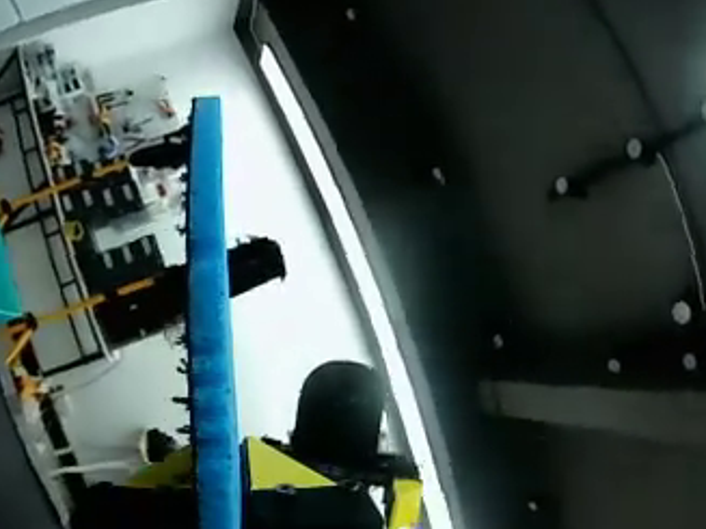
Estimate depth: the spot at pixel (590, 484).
108.0 inches or so.

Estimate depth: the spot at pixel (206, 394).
2.8 inches or so.

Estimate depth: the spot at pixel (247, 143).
136.9 inches or so.

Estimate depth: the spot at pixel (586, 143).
85.2 inches or so.

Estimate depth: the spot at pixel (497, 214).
117.9 inches or so.

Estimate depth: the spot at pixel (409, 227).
135.0 inches or so.

